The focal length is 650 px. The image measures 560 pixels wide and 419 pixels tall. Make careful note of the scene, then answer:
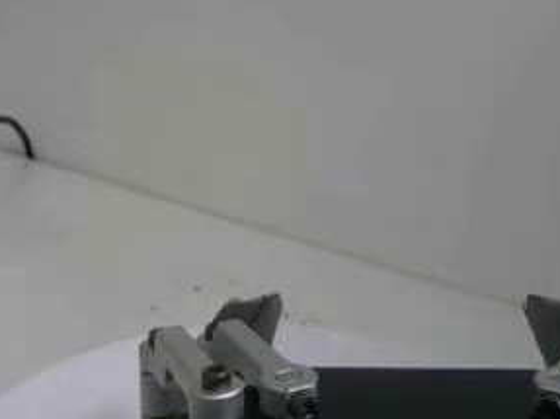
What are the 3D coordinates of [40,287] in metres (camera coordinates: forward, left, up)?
(0.442, 0.150, -0.048)

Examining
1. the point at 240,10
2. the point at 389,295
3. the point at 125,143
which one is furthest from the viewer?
the point at 125,143

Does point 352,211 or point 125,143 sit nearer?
point 352,211

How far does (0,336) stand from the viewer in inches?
15.06

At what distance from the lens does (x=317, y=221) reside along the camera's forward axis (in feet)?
1.999

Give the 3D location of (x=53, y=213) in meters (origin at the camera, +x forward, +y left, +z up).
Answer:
(0.565, 0.183, -0.002)

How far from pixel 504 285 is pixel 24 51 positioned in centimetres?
51.4

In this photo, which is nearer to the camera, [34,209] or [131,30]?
[34,209]

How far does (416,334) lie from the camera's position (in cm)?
47.3

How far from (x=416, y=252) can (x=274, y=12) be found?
0.252 metres

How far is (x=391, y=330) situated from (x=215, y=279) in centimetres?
13.5

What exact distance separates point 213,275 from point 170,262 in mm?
36

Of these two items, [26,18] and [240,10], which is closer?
[240,10]

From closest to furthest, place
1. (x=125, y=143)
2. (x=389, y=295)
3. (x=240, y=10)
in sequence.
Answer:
(x=389, y=295)
(x=240, y=10)
(x=125, y=143)

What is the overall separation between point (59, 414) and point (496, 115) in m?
0.403

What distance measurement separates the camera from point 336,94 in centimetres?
57.5

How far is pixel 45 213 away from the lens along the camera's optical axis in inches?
22.11

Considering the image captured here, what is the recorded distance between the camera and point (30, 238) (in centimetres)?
50.7

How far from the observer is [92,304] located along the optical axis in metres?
0.432

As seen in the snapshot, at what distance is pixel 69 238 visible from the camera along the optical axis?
52.0cm

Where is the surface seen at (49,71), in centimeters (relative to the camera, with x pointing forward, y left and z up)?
(66.2, 22.2, 13.7)

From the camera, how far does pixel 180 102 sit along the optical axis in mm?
625

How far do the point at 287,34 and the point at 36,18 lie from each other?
0.839ft
